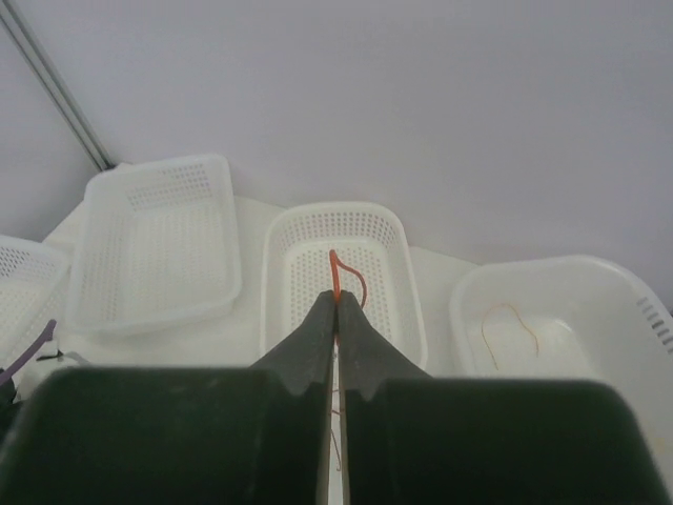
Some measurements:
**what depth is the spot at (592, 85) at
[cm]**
47.7 cm

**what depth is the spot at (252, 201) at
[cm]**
88.8 cm

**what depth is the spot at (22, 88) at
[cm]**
77.1 cm

